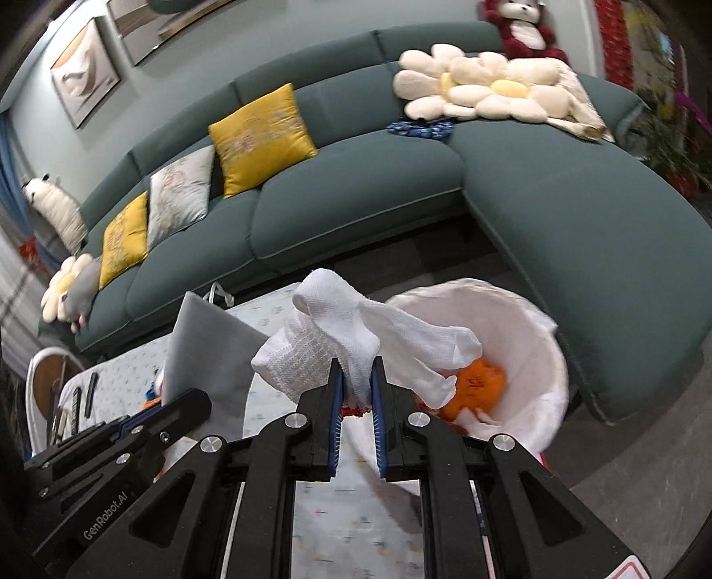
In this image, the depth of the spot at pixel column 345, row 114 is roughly 1020 millimeters.
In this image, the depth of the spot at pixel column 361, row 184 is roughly 770 millimeters.
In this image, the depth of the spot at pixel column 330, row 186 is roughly 798 millimeters.
